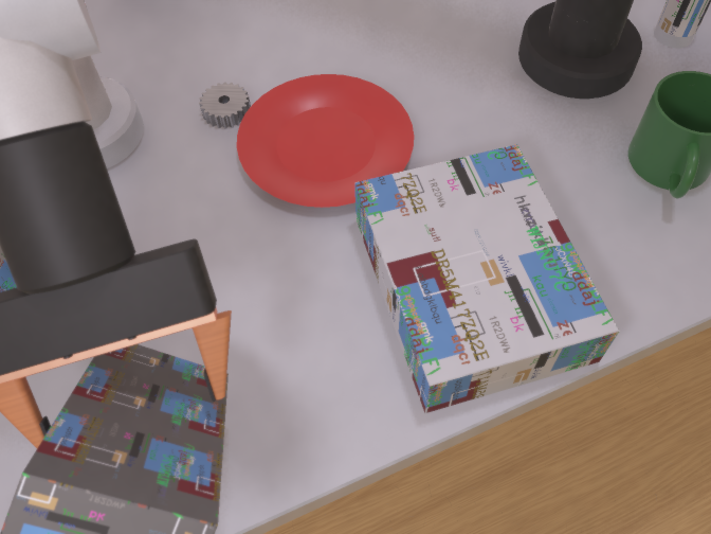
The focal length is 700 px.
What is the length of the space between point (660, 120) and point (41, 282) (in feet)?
1.74

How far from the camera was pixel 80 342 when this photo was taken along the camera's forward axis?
14.45 inches

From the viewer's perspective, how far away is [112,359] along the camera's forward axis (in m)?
0.44

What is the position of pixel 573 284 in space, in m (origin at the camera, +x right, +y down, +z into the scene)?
(0.174, 0.014, 0.551)

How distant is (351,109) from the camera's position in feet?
2.40

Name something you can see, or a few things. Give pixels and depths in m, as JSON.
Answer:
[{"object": "box", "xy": [127, 452], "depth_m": 0.344}, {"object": "mug", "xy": [678, 145], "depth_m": 0.624}, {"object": "gear", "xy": [224, 105], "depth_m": 0.721}]

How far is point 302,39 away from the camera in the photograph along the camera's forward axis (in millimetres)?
796

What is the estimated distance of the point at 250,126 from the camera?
2.327ft

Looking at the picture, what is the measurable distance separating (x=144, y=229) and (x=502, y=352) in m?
0.35

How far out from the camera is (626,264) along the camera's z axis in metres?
0.63

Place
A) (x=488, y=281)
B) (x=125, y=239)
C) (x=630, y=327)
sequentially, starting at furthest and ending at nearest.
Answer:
(x=630, y=327), (x=488, y=281), (x=125, y=239)

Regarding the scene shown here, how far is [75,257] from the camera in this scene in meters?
0.34

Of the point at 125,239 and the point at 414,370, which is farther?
the point at 414,370

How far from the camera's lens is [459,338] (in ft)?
1.73

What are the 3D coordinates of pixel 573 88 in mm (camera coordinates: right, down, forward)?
(229, -186, 723)

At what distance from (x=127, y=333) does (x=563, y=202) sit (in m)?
0.45

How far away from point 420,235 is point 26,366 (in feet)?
1.04
